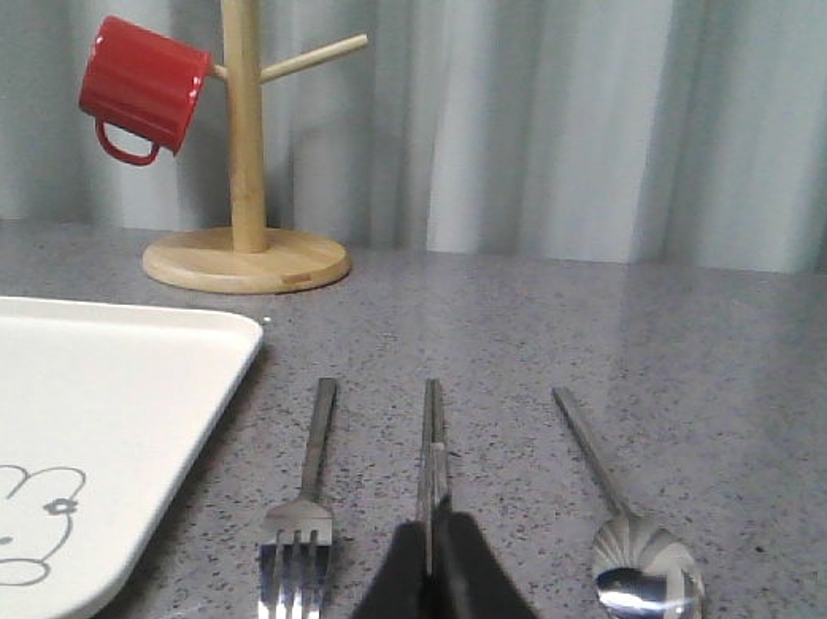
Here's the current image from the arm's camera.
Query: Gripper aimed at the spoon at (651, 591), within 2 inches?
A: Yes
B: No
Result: B: No
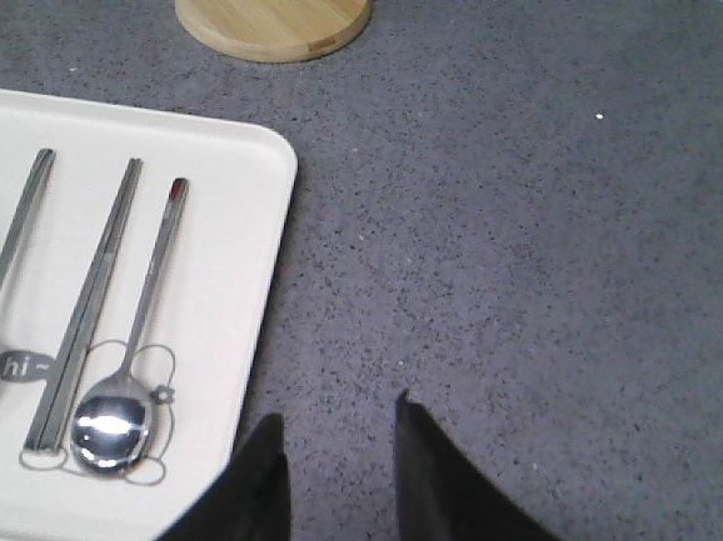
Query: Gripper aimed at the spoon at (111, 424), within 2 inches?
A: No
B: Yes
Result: A: No
